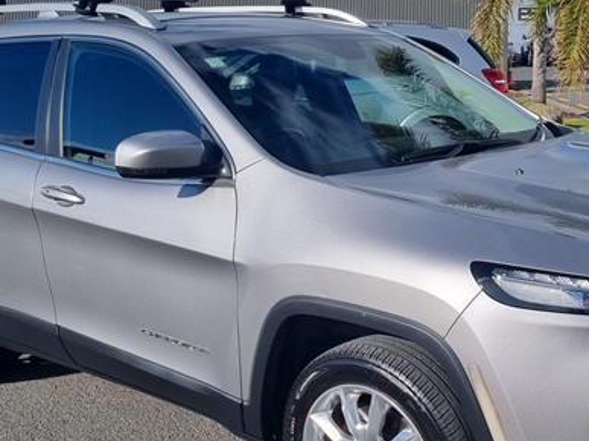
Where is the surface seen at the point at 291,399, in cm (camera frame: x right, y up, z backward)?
(-1, -62, -358)

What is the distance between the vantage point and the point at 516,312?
2958 millimetres

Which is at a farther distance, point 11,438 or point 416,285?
point 11,438

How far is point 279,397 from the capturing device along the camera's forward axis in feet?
12.4

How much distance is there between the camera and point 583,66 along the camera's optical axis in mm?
13480

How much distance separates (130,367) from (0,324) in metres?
1.03

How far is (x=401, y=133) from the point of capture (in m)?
4.16

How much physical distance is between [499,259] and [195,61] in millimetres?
1650

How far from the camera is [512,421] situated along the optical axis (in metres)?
2.98

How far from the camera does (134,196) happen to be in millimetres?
4129

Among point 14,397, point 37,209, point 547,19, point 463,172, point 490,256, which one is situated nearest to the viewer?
point 490,256

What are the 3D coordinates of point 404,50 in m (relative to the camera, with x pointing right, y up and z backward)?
(0.52, 0.79, -4.91)

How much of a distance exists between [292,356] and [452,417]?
818 mm

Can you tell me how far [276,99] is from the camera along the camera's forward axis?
4.12 meters

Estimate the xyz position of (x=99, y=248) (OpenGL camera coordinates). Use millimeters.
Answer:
(-784, -118, -4301)

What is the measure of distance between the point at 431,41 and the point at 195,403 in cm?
592

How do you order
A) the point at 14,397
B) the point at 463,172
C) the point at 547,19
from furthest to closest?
the point at 547,19
the point at 14,397
the point at 463,172

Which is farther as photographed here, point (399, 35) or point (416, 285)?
point (399, 35)

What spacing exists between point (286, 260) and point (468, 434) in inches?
34.3

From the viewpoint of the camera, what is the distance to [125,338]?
4.29 metres

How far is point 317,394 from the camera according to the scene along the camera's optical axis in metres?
3.48

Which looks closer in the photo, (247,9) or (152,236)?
(152,236)

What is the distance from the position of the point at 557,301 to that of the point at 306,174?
3.62 feet
